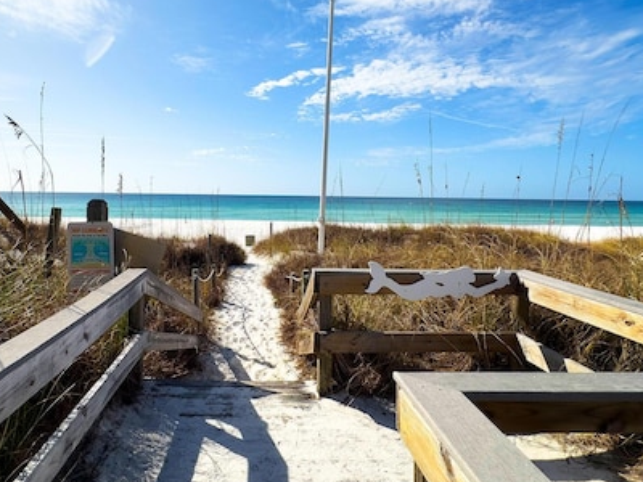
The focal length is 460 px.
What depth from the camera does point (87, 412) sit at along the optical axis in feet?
5.88

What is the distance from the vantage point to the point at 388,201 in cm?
5346

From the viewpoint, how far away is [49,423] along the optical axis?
6.14 ft

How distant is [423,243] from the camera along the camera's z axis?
9648mm

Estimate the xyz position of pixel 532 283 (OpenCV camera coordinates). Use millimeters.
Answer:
(1306, 253, 3188)

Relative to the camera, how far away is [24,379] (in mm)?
1237

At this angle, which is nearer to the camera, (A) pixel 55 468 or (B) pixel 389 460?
(A) pixel 55 468

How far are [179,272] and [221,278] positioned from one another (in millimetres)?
747

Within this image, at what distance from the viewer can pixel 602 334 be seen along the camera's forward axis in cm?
336

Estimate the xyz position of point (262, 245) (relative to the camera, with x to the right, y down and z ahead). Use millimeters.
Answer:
(-1649, 89, 12441)

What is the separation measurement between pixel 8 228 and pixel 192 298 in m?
4.12

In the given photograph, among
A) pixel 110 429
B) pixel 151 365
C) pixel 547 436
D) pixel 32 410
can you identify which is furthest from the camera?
pixel 151 365

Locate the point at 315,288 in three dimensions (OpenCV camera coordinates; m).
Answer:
(-0.06, 0.31, 3.15)

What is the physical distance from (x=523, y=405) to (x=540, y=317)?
2711 millimetres

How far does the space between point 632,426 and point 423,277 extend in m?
1.93

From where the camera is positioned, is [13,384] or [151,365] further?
[151,365]

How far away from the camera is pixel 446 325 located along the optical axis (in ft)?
12.1

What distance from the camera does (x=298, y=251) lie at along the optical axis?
9.25 metres

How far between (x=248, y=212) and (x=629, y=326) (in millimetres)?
34539

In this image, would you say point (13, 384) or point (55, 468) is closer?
point (13, 384)

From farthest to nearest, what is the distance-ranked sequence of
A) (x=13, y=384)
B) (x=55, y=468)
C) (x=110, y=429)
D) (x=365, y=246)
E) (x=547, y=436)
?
(x=365, y=246) → (x=547, y=436) → (x=110, y=429) → (x=55, y=468) → (x=13, y=384)

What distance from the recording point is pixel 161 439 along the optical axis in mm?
2467

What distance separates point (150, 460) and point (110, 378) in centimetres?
47
